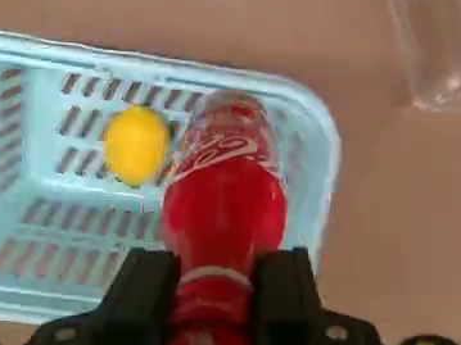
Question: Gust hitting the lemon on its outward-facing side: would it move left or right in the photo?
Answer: right

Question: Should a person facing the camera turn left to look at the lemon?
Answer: no

